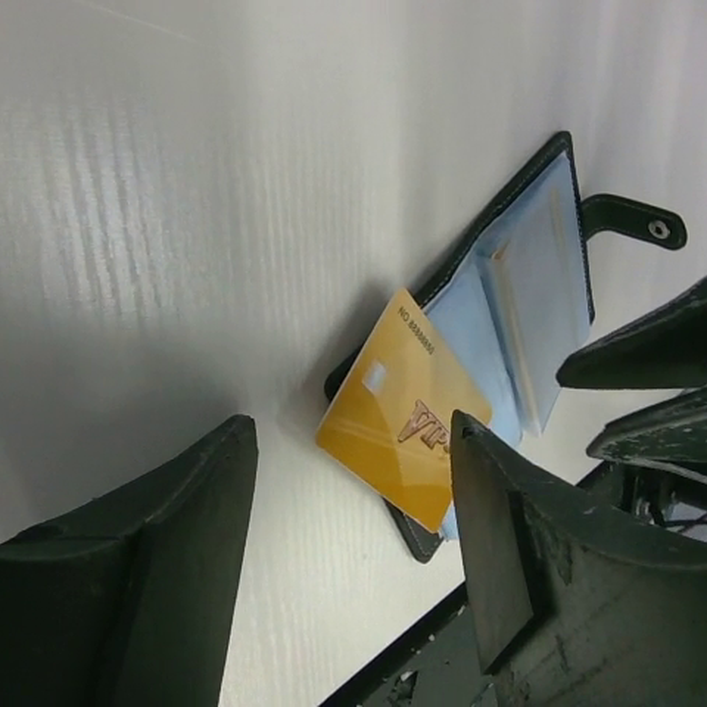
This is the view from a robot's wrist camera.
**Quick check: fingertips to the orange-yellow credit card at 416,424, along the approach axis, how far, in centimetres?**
2.4 centimetres

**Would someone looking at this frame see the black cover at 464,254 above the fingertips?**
yes

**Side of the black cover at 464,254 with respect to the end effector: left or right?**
right

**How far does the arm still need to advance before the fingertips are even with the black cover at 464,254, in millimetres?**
73 millimetres

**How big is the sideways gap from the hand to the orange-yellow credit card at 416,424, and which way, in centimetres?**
2.2 centimetres right

